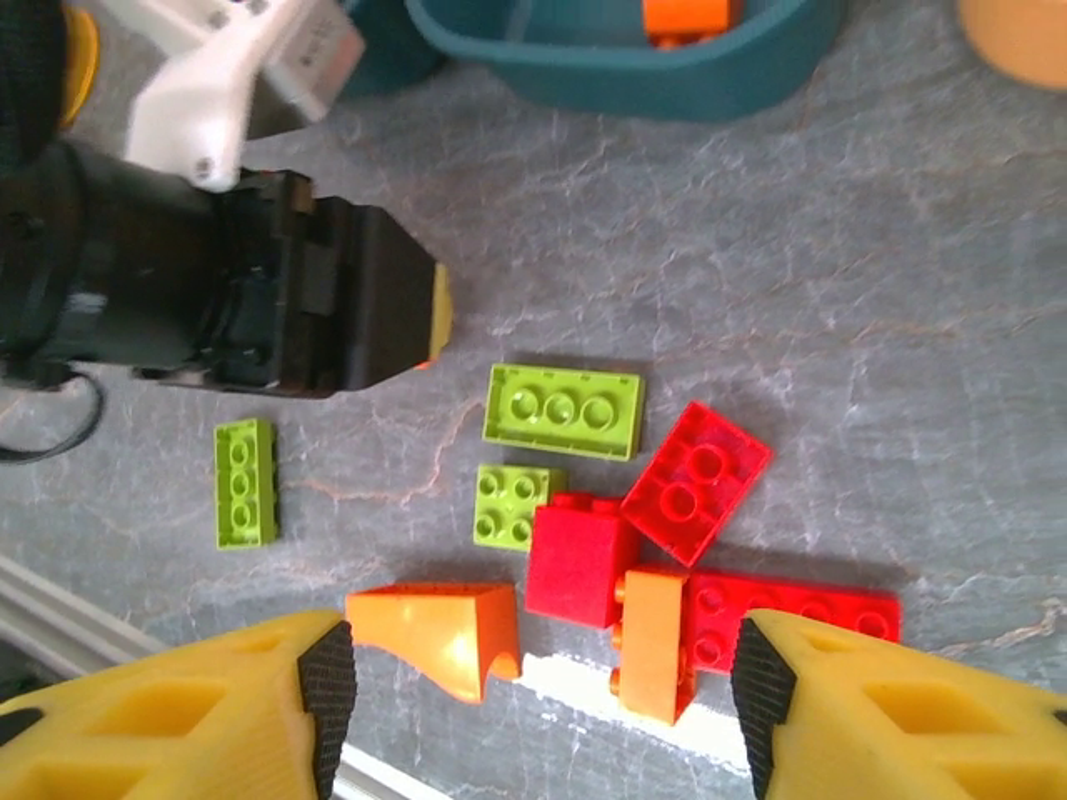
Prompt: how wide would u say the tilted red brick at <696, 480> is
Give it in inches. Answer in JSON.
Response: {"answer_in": 1.3}

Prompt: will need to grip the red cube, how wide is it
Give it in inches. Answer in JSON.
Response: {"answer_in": 1.4}

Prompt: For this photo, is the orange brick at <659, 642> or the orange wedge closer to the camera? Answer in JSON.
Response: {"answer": "orange brick"}

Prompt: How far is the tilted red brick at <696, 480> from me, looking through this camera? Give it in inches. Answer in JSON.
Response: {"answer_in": 8.7}

